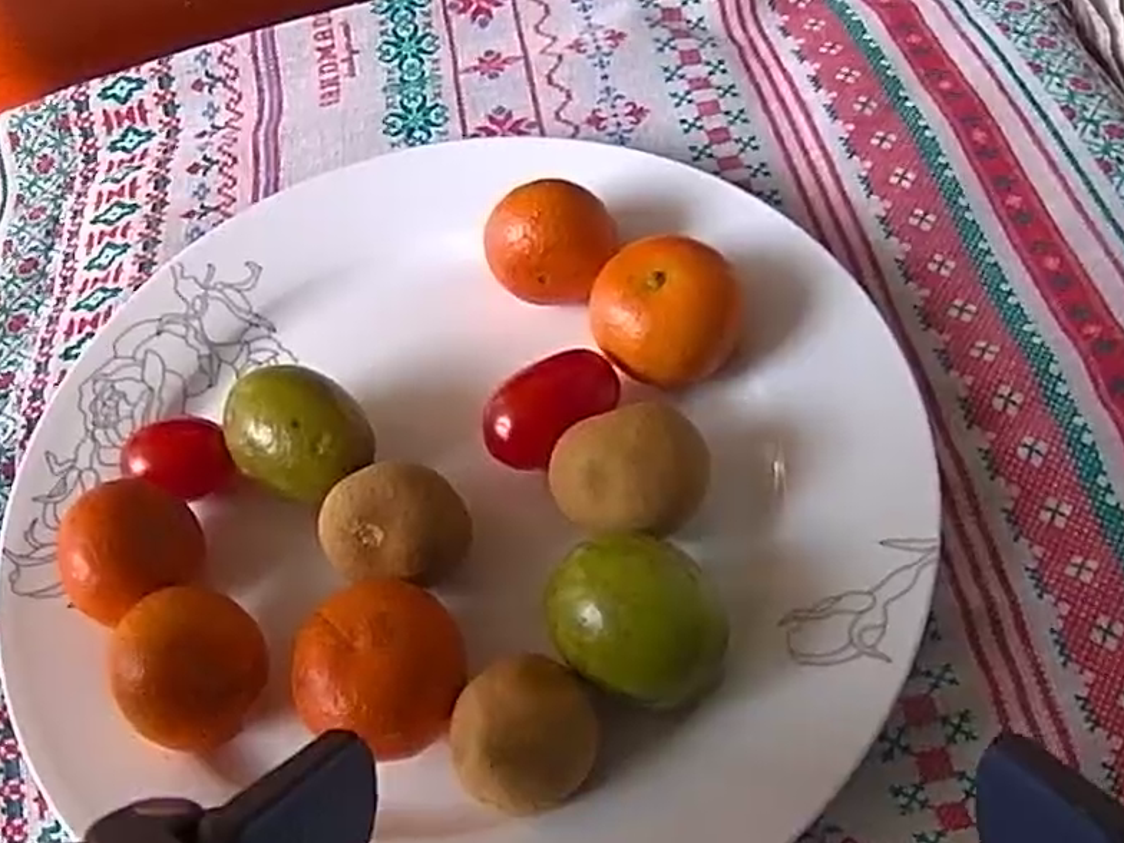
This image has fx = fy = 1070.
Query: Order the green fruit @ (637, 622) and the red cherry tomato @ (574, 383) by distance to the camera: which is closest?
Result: It looks like the green fruit is nearer.
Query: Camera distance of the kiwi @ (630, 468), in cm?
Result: It's roughly 19.5 centimeters from the lens.
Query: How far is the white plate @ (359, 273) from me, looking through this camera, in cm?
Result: The white plate @ (359, 273) sits about 25.4 centimeters away.
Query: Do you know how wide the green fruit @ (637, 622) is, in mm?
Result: Around 32 millimeters across.
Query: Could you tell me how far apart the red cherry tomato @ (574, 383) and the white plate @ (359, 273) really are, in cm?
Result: Somewhere around 7.7 centimeters.
